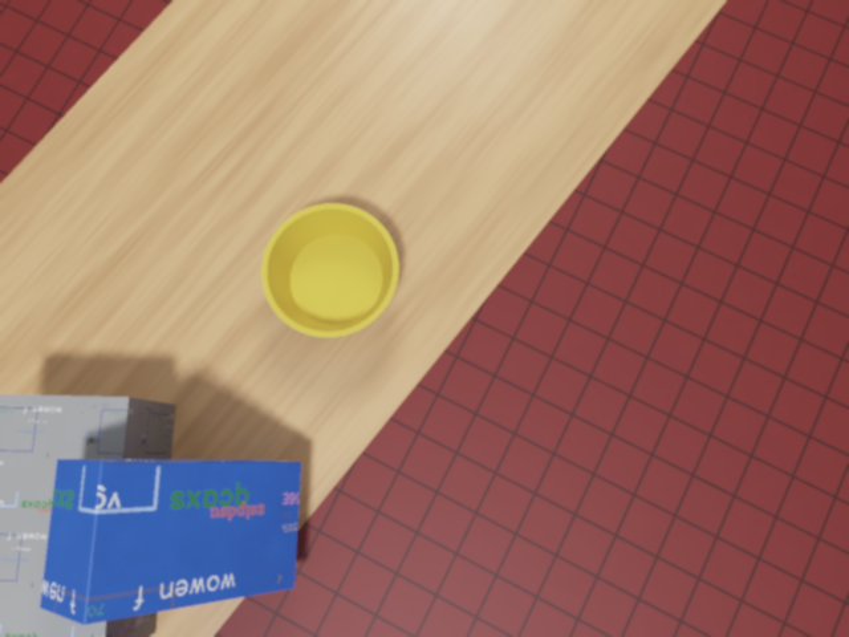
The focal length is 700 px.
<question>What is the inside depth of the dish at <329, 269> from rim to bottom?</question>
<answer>20 millimetres</answer>
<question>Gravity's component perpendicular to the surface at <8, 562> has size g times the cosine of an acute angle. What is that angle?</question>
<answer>0 deg</answer>
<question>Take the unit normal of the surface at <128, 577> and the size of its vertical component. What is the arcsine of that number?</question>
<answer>38 deg</answer>
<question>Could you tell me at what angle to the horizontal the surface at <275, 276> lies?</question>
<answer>71 deg</answer>
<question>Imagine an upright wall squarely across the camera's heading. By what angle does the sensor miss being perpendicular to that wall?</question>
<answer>11 deg</answer>
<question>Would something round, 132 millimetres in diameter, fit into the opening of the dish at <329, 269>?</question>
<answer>no</answer>
